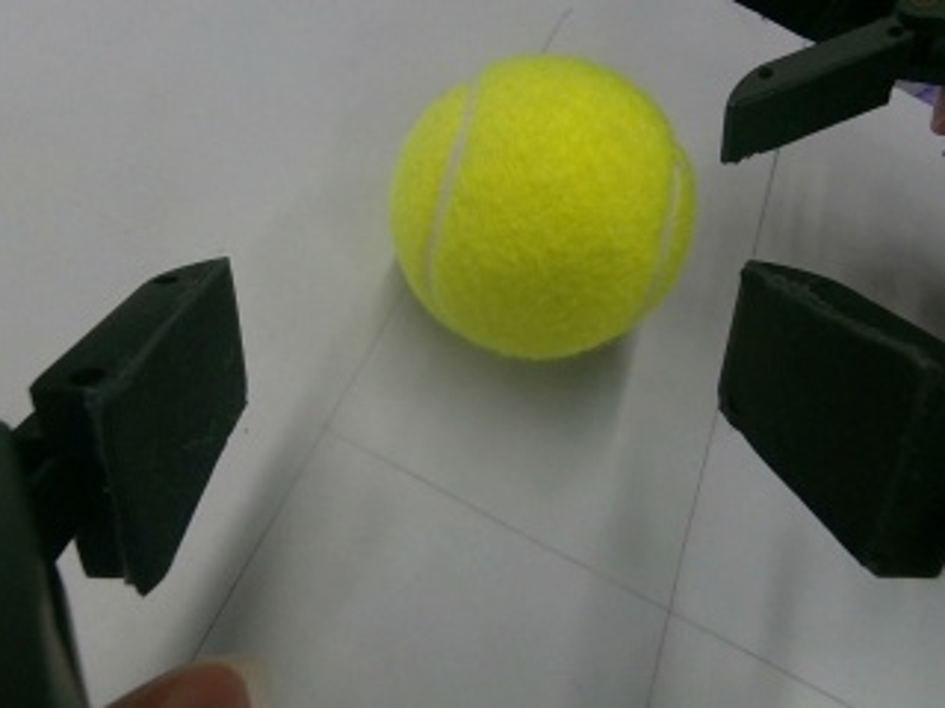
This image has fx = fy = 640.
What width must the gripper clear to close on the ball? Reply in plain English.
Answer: The width of the ball is 6 cm.
